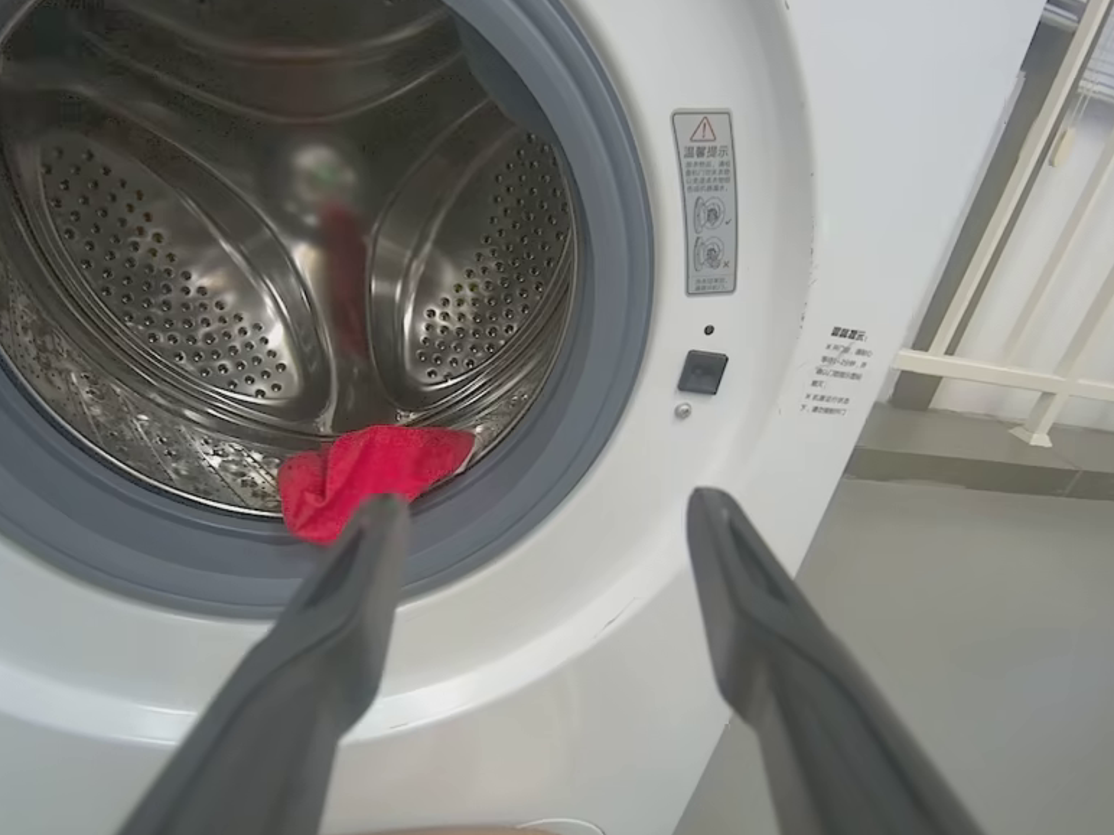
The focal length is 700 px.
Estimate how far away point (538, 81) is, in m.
0.274
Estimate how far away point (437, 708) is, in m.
0.412
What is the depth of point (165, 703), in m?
0.381
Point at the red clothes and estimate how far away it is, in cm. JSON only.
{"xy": [371, 470], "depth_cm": 39.5}
